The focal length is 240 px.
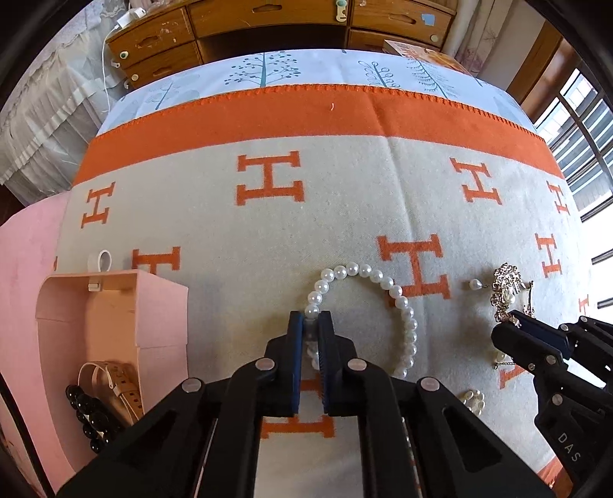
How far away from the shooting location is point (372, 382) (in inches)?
2.56

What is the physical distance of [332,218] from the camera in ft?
0.48

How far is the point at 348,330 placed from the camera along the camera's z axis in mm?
128

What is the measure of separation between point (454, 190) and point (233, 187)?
6.55 inches

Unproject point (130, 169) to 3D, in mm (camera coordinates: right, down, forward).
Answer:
(-163, -84, 163)

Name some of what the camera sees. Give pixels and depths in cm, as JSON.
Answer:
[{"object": "pink box", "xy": [115, 318], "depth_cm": 12.7}, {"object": "blanket", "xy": [345, 199], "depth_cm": 14.9}]

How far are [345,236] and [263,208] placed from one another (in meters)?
0.06

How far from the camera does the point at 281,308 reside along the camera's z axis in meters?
0.13

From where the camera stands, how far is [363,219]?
0.14m

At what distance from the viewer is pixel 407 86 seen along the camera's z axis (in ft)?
0.62

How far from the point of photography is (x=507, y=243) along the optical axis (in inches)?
5.51

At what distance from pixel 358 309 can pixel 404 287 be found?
0.03 metres

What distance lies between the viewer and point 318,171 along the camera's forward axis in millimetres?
155

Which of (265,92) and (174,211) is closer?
(174,211)

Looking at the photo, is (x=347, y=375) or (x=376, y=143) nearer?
(x=347, y=375)

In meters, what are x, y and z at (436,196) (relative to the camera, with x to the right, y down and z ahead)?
(0.096, -0.047, 0.150)
